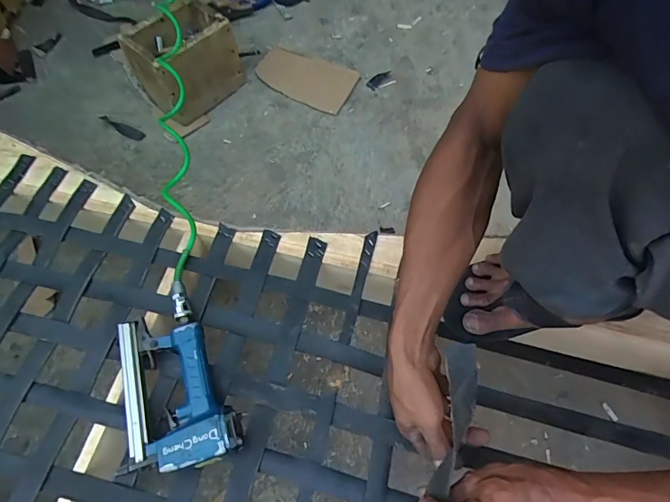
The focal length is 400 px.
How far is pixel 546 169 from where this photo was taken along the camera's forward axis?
9.41 inches

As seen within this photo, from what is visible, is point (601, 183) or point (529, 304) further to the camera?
point (529, 304)

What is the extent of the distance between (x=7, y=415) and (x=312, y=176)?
0.63 m

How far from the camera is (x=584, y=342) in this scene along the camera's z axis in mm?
646

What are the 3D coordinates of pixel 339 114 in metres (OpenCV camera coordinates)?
(0.010, -0.317, 0.938)

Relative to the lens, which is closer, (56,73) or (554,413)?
(554,413)

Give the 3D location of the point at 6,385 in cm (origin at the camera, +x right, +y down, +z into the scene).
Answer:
(-42.6, 17.5, 52.5)

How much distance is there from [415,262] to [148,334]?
1.209ft

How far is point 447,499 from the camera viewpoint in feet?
1.29

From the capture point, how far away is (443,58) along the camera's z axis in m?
1.02

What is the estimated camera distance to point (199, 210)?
83.7 centimetres

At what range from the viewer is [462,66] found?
0.99 m

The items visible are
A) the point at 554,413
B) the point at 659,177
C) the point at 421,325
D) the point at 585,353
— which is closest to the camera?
the point at 659,177

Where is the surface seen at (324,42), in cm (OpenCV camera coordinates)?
(-2.7, -54.6, 105.8)

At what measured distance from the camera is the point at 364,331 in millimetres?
702

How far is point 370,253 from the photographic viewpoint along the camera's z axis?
2.018 ft

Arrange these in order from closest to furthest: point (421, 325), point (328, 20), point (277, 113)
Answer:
point (421, 325) → point (277, 113) → point (328, 20)

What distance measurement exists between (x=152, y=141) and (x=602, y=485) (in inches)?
38.31

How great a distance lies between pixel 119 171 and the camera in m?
0.88

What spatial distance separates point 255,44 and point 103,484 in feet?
3.24

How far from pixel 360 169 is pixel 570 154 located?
66.7 centimetres

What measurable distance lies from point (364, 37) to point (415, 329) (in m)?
0.92
